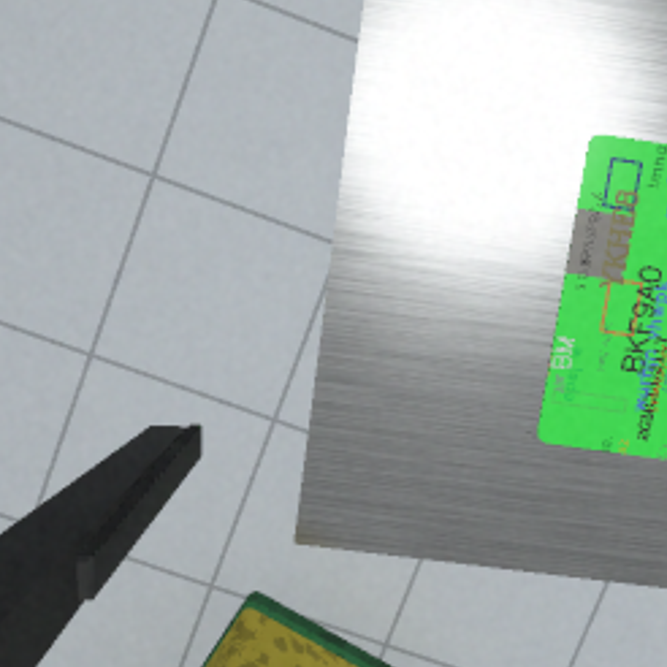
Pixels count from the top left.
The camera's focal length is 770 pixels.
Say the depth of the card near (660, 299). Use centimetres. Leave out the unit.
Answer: 19.8
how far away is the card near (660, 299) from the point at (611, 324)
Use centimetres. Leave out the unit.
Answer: 1.5
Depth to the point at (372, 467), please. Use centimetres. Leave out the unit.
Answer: 22.5
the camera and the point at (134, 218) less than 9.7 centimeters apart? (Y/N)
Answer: N
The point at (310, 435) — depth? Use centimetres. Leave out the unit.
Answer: 22.4
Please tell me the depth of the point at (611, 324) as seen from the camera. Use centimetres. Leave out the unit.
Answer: 20.2
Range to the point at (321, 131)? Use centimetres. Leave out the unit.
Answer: 19.8
